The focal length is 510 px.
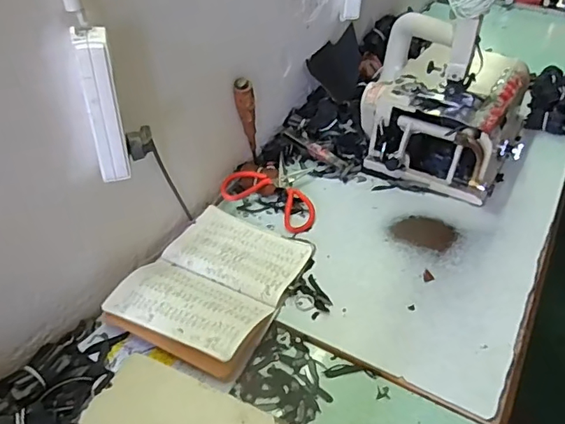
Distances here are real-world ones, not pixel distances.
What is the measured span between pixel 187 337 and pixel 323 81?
2.026 ft

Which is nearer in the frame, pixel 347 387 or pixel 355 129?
pixel 347 387

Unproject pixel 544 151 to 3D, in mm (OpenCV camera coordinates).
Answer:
(539, -124, 1059)

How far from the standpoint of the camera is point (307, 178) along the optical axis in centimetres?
98.8

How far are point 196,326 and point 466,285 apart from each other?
41.5cm

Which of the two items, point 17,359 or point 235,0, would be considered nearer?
point 17,359

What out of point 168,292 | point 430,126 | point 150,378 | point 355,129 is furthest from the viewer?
point 355,129

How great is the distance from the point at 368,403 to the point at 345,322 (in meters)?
0.122

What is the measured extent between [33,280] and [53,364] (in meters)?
0.112

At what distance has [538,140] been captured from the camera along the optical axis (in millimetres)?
1085

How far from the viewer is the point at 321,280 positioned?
0.784m

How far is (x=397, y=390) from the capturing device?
65.3 cm

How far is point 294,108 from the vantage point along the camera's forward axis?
1.088 meters

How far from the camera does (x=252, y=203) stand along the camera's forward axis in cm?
92.5

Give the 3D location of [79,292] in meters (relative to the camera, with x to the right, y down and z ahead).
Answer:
(-0.278, 0.110, 0.705)

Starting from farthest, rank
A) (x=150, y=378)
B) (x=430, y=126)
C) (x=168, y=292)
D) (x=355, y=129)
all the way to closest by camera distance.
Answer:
1. (x=355, y=129)
2. (x=430, y=126)
3. (x=168, y=292)
4. (x=150, y=378)

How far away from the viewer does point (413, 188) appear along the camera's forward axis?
3.162 feet

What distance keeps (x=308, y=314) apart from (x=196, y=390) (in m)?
0.270

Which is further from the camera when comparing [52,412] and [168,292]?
[168,292]

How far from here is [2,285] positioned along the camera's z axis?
0.595 meters

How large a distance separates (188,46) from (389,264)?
0.450 meters

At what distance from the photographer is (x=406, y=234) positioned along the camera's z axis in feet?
2.871

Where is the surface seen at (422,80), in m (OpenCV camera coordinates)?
(0.268, -0.252, 0.988)
